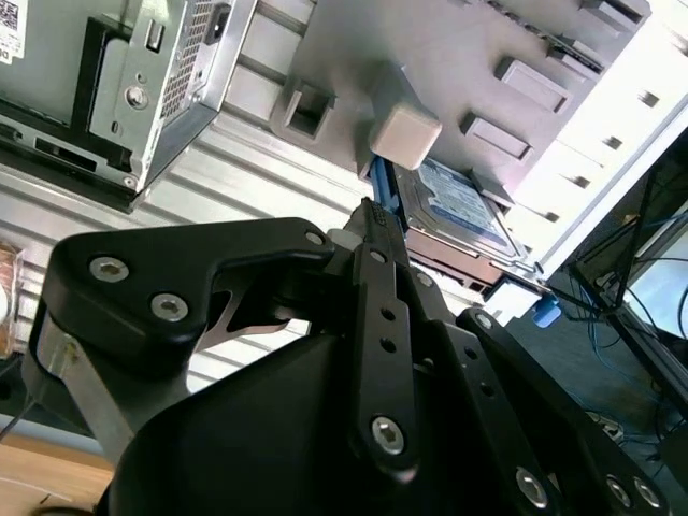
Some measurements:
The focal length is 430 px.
Query: which one closer to camera, pixel column 570, row 160 or pixel column 400, row 315?
[1] pixel column 400, row 315
[2] pixel column 570, row 160
Result: [1]
Query: How far does pixel column 453, row 52 lie from the point of view of this shot?
[1] 12 inches
[2] 23 inches
[3] 44 inches
Result: [1]
Query: In this photo, does pixel column 599, row 31 lie less than 30 inches from the point the shot was taken from?
[1] No
[2] Yes
Result: [2]
